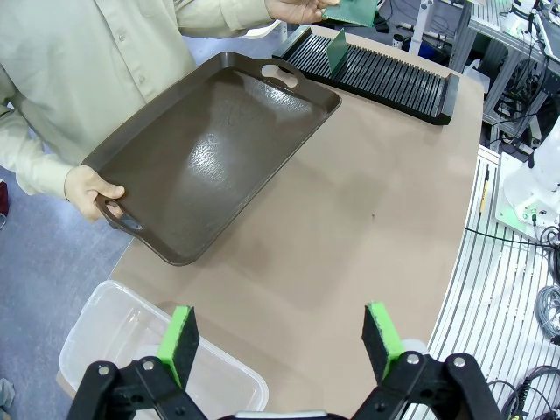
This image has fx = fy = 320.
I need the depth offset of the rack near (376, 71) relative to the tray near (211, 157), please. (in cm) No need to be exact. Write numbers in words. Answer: Twenty-five centimetres.
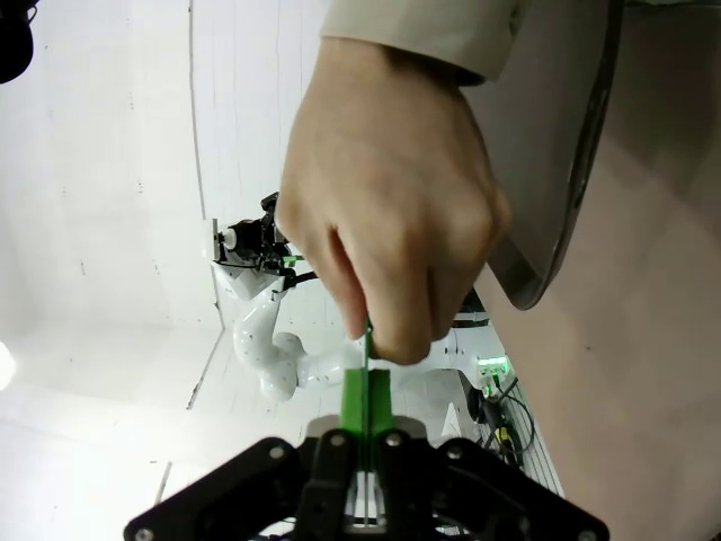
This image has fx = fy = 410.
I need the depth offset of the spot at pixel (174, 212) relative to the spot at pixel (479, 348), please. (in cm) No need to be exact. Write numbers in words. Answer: Two hundred twenty-six centimetres.
